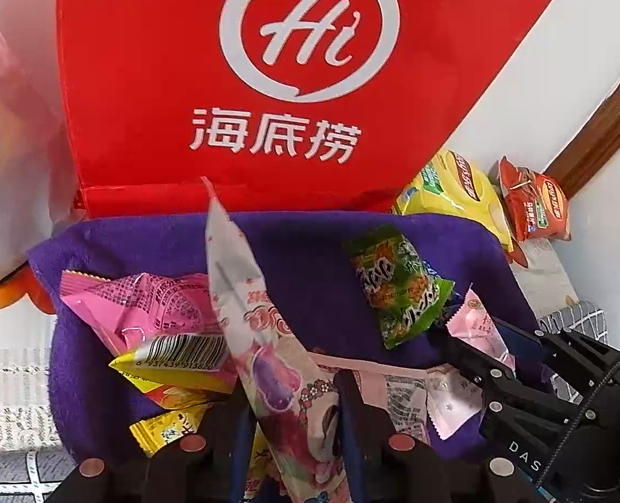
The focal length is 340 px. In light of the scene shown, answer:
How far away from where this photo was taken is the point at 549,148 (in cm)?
46.0

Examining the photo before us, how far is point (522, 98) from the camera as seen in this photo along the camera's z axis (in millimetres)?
345

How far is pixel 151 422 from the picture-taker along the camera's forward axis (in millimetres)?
135

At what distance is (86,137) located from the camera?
0.136m

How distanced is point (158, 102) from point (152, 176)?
1.95 inches

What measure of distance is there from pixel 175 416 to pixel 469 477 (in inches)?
4.97

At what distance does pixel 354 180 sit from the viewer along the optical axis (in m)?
0.219

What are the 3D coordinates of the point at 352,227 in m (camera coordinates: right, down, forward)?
(0.030, -0.018, 0.240)

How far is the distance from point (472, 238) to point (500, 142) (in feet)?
0.753

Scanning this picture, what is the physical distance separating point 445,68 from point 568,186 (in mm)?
530

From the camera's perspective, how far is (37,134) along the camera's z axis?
0.138 metres

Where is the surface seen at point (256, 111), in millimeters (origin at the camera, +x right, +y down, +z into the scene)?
(-26, -73, 161)

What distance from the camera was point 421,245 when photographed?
0.275 meters

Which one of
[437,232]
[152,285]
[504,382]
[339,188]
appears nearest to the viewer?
[152,285]

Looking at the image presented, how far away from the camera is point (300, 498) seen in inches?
3.71

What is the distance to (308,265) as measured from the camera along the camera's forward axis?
234 mm

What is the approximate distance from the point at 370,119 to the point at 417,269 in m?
0.094

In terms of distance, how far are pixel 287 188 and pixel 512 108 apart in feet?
1.163

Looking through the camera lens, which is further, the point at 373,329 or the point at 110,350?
the point at 373,329

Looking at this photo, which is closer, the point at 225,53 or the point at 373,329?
the point at 225,53

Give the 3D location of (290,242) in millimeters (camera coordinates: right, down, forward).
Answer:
(-13, -6, 226)

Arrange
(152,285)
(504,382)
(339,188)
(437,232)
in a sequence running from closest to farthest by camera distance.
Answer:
(152,285)
(504,382)
(339,188)
(437,232)
